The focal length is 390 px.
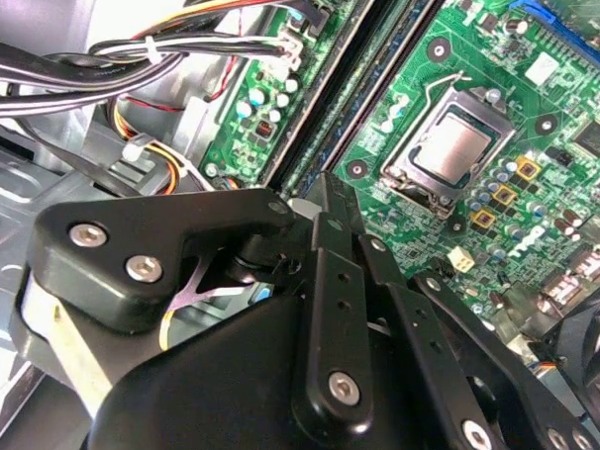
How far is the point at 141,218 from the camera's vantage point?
0.09m

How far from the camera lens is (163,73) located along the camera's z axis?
0.535 ft

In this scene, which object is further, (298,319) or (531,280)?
(531,280)

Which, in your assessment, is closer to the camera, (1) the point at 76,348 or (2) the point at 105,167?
(1) the point at 76,348

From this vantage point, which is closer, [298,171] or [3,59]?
[3,59]

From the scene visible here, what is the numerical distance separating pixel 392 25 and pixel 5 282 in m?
0.19

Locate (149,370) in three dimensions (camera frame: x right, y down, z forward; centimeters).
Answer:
(-2.4, 2.3, 6.2)

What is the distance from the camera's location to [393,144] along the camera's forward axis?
0.22m

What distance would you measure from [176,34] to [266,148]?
0.279ft

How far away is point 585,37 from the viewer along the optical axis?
6.91 inches

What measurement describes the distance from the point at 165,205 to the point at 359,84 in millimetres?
142

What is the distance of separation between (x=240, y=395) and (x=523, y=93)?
0.701 feet

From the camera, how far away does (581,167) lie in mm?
223

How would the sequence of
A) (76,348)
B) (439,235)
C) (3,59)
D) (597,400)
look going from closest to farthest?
1. (76,348)
2. (3,59)
3. (597,400)
4. (439,235)

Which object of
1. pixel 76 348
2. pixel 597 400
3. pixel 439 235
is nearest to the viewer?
pixel 76 348

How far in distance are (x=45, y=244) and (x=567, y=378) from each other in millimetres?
241

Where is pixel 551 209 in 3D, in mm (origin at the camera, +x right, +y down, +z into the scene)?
(155, -10, 238)

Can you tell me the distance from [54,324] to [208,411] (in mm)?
38

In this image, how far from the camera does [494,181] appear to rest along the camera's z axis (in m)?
0.23

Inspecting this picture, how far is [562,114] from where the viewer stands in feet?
0.69

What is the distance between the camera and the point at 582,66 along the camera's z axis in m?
0.20

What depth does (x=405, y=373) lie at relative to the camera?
0.08 m

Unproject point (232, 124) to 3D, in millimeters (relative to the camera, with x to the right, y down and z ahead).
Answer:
(-38, -56, 218)
